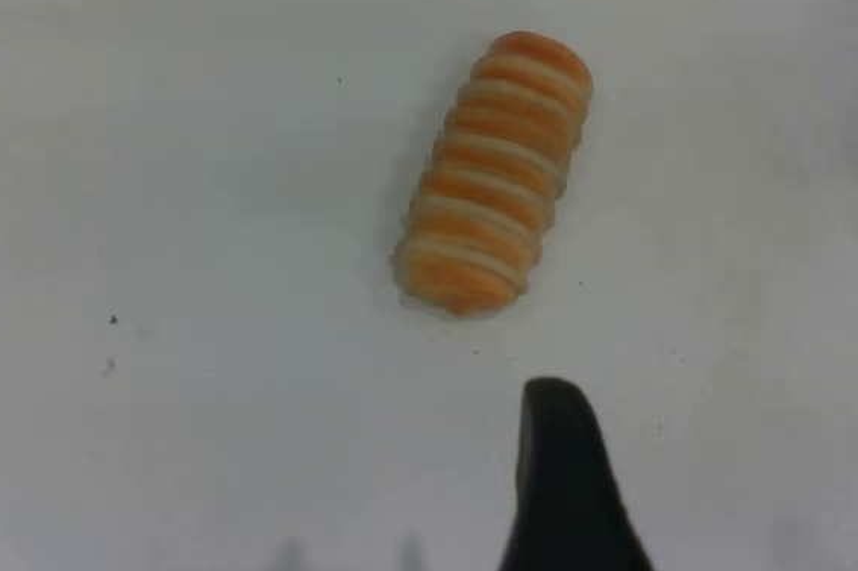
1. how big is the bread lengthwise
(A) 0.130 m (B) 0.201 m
A
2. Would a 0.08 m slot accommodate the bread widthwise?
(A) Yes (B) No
A
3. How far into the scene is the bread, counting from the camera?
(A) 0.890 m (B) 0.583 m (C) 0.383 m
C
